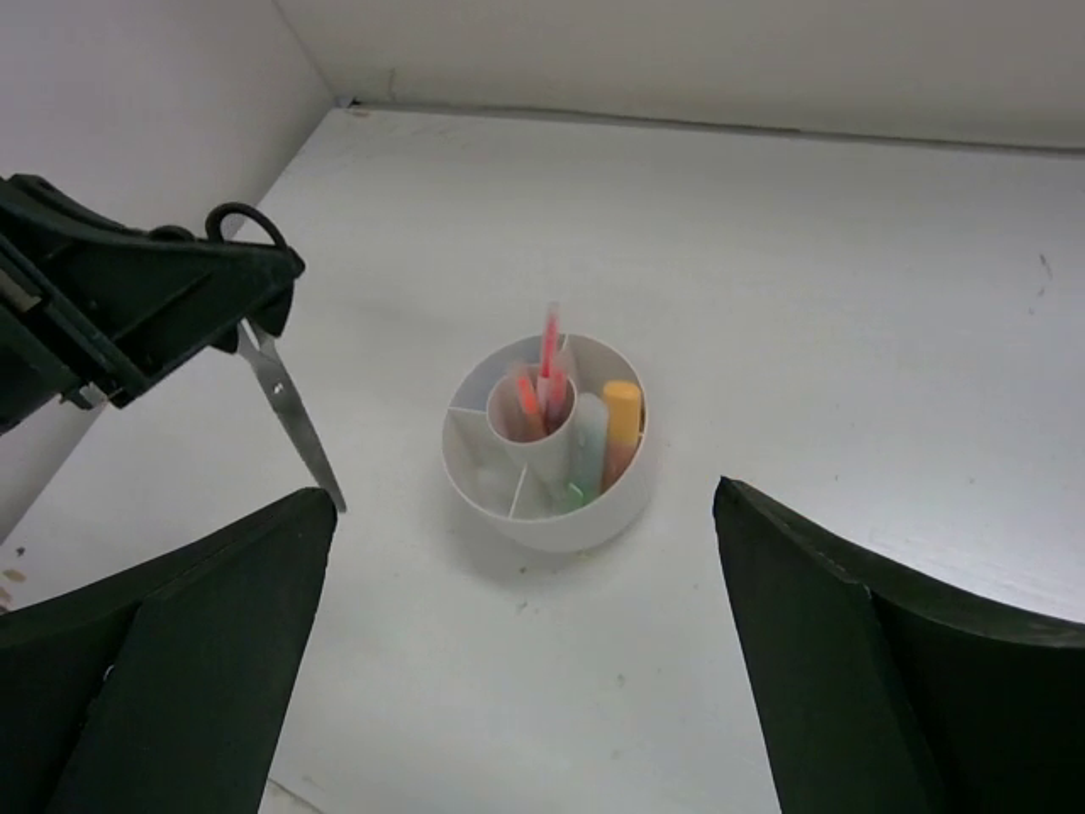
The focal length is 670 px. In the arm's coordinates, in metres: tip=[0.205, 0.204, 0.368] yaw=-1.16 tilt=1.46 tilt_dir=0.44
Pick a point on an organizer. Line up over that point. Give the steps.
Organizer: pixel (499, 475)
Spot straight below the gripper: (683, 726)
Error right in the image ≈ -0.118 m
Error up in the image ≈ 0.179 m
Image right, in the arm's axes = (cos(yaw), sin(yaw)) = (cos(-1.16), sin(-1.16)) = (0.399, -0.917)
Image up, in the arm's axes = (-sin(yaw), cos(yaw)) = (0.917, 0.399)
Move = error right × image right + error up × image up = -0.118 × (0.399, -0.917) + 0.179 × (0.917, 0.399) = (0.117, 0.180) m
New position = tip + move = (0.205, 0.204) + (0.117, 0.180) = (0.322, 0.384) m
Distance to move = √(0.117² + 0.180²) = 0.215 m
Lined up to begin with (within 0.02 m)? 0.215 ≥ 0.02, so no
